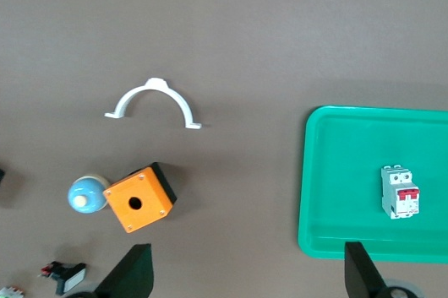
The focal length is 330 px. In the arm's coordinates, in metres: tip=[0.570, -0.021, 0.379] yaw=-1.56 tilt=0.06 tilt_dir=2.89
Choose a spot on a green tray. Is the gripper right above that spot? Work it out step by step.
Green tray: at (336, 178)
Going straight down, the gripper lands at: (264, 126)
Gap right in the image ≈ 0.120 m
Gap up in the image ≈ -0.091 m
Image right, in the arm's axes = (cos(yaw), sin(yaw)) = (cos(-1.56), sin(-1.56)) = (0.011, -1.000)
Image up, in the arm's axes = (-sin(yaw), cos(yaw)) = (1.000, 0.011)
Move = gap right × image right + gap up × image up = 0.120 × (0.011, -1.000) + (-0.091) × (1.000, 0.011) = (-0.090, -0.121) m
New position = tip + move = (0.570, -0.021) + (-0.090, -0.121) = (0.480, -0.142) m
Length of the move = √((-0.090)² + (-0.121)²) = 0.151 m
Lined up (within 0.02 m)? 0.151 ≥ 0.02, so no
